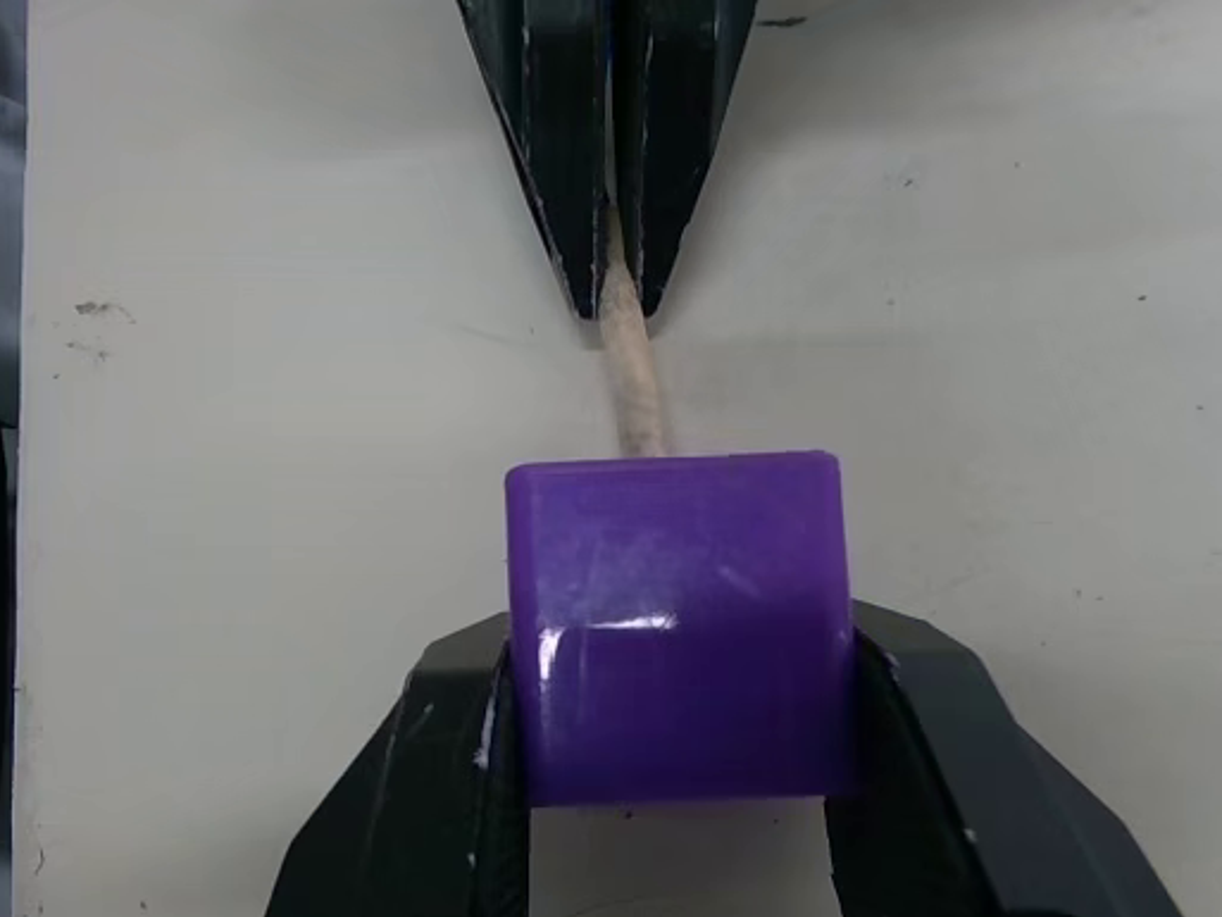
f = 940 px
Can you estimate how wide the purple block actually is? 1 inch.
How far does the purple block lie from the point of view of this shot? 3 inches.
